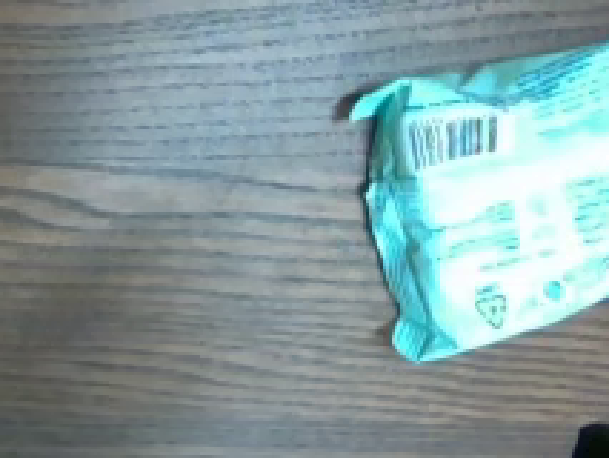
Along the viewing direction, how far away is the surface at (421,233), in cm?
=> 26.5 cm, roughly.
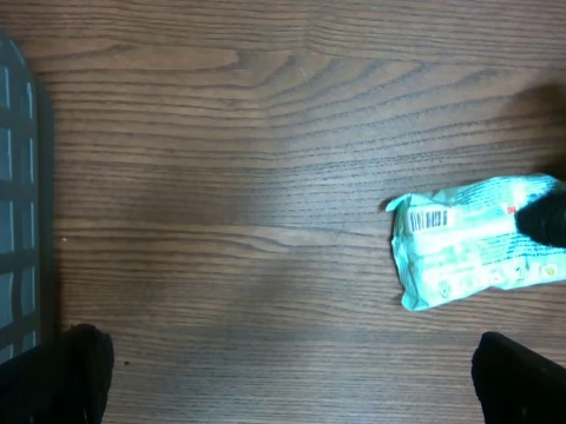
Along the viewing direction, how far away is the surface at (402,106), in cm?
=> 27.1 cm, roughly.
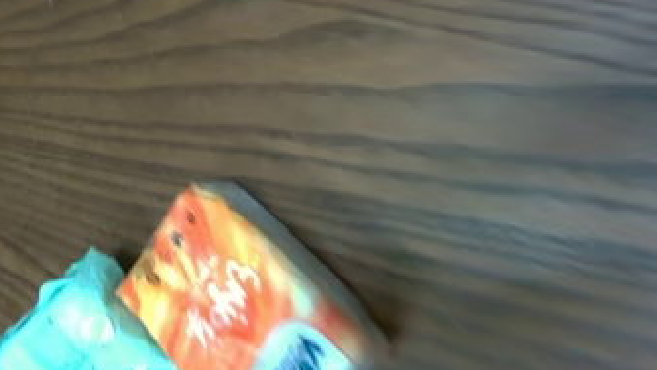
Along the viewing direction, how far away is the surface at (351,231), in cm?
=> 20.0 cm, roughly.
